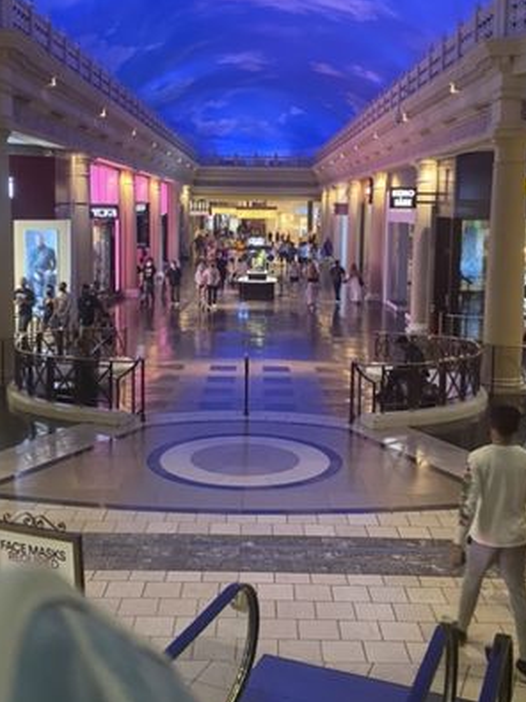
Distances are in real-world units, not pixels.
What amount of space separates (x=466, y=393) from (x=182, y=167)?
35.4m

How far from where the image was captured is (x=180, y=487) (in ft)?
31.5

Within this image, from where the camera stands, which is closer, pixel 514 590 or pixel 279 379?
pixel 514 590

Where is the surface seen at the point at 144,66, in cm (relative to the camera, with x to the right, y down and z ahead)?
(-576, -1385, 4010)

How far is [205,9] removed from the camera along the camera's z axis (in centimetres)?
3498

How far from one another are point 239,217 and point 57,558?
74815mm

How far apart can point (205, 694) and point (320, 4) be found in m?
32.4

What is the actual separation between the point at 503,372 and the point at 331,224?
33531mm

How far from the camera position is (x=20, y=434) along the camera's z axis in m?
12.0

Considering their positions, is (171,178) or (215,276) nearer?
(215,276)

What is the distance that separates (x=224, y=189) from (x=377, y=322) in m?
36.0

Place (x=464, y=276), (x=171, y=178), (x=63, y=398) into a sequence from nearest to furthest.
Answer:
1. (x=63, y=398)
2. (x=464, y=276)
3. (x=171, y=178)

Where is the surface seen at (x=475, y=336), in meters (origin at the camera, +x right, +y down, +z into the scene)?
(5.09, -0.36, 20.34)

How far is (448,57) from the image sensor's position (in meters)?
17.9

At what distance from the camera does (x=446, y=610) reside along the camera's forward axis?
259 inches

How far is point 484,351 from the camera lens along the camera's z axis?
1527 centimetres

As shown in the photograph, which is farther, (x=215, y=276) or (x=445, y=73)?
(x=215, y=276)

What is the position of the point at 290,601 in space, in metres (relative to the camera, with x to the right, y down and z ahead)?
(0.21, 1.93, 6.69)

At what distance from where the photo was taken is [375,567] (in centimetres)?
741

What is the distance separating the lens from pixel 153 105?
50.4 meters

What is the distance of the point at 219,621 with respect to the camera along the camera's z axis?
489cm

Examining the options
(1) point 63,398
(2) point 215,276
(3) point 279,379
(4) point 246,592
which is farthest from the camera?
(2) point 215,276

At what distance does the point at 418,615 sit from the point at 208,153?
2630 inches
